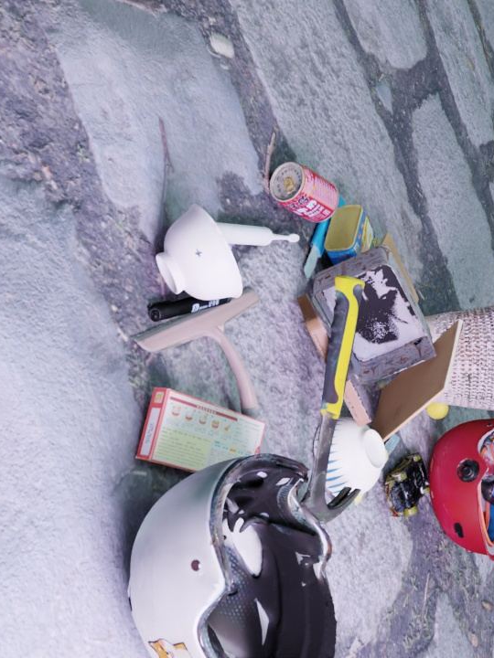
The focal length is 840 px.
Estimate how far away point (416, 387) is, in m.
1.264
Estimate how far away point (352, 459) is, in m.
1.159
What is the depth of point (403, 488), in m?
1.331
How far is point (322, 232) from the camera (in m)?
1.296
